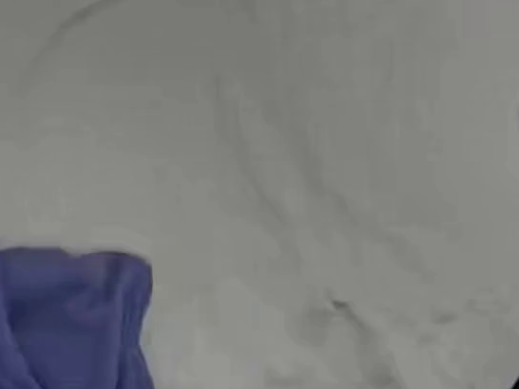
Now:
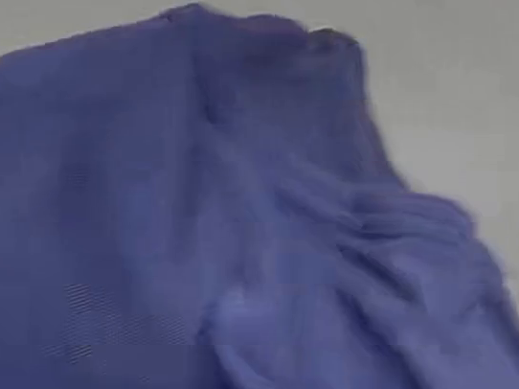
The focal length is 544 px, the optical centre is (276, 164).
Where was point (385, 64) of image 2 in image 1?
[175, 269]
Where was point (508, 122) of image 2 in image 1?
[283, 339]
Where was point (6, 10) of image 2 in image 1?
out of view
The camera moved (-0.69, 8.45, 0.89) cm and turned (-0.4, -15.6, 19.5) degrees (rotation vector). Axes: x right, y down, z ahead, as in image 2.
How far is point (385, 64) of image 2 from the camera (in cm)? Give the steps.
Same point in image 1: (175, 269)
Lens distortion: small
Corrected for the turn = (175, 269) rotated by (0.4, 15.6, -19.5) degrees = (362, 267)
Parallax in y = 267 − 64 = 203 px
Pixels from centre = 267 − 164 = 103 px
Depth = (focal length × move down − pixels from centre × move ahead) / parallax = (544 × 8.45 − 103 × 0.89) / 203 = (4596.8 − 91.67) / 203 = 4505.13 / 203 = 22.2 cm
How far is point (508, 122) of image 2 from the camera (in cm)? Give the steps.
Same point in image 1: (283, 339)
Lens distortion: too large to triangulate
Estimated depth ≈ 23.2 cm
